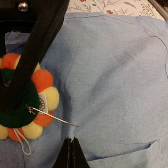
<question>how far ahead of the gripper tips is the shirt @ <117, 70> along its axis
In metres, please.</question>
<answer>0.049 metres</answer>
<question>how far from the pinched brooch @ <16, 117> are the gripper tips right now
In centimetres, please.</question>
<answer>5.1 centimetres</answer>
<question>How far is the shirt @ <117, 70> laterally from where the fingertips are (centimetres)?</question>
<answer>4.8 centimetres right</answer>
